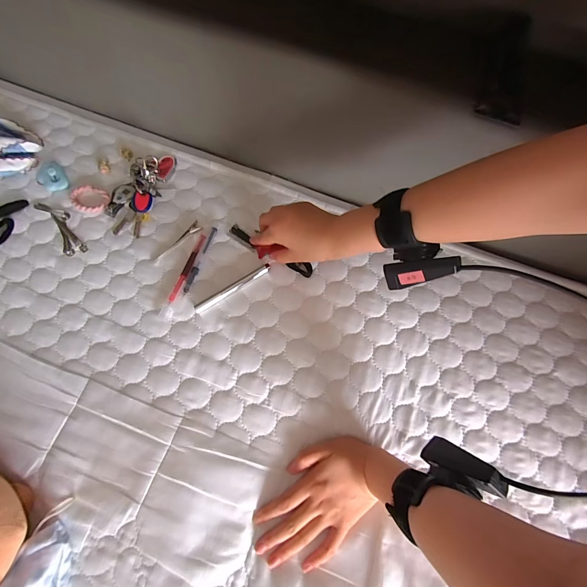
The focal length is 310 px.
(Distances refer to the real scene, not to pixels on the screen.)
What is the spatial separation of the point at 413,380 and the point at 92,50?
62.3 cm

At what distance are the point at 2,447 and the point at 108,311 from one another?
19.2cm

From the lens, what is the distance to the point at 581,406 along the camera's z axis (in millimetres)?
384

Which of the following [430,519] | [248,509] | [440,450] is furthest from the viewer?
[248,509]

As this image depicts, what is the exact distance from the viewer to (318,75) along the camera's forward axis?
1.114 feet

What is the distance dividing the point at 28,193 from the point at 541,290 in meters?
0.761

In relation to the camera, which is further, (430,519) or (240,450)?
(240,450)

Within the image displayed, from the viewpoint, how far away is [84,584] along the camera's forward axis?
1.084 feet

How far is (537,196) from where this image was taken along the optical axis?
211 mm

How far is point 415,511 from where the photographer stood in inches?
10.19

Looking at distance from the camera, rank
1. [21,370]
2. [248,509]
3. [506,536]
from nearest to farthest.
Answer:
[506,536] → [248,509] → [21,370]

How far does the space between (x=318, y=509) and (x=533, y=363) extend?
0.320m

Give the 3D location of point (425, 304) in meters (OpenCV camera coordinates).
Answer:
(0.180, 0.015, 0.427)

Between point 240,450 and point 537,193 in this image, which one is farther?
point 240,450

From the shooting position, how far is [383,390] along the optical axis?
397mm

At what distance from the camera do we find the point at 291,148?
17.14 inches

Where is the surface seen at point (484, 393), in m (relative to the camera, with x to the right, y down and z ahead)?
(0.237, 0.124, 0.390)

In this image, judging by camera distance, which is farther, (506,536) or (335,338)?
(335,338)

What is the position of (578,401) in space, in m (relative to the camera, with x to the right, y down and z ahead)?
(0.349, 0.133, 0.385)

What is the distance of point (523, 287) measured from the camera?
43.6cm

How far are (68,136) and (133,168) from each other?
14.1 centimetres

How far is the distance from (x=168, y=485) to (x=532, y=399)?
445 mm

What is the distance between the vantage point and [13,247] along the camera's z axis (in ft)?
1.485
